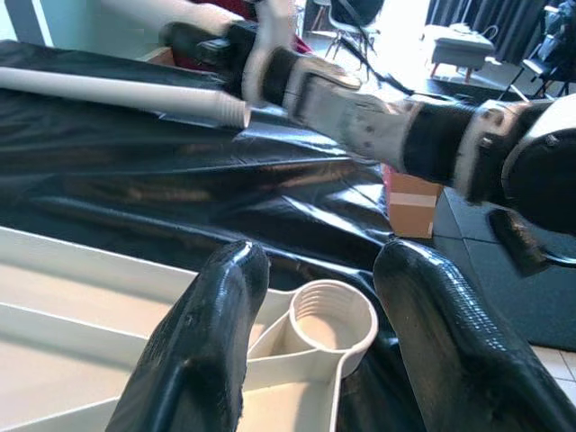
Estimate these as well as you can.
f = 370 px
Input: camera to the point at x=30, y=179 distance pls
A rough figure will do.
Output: approx. 13 in
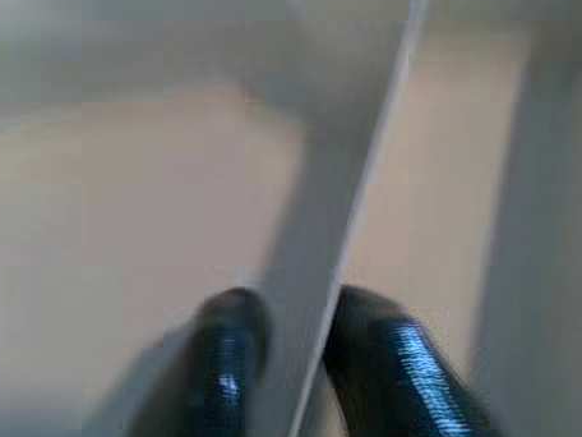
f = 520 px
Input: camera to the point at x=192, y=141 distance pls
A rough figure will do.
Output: approx. 6 in
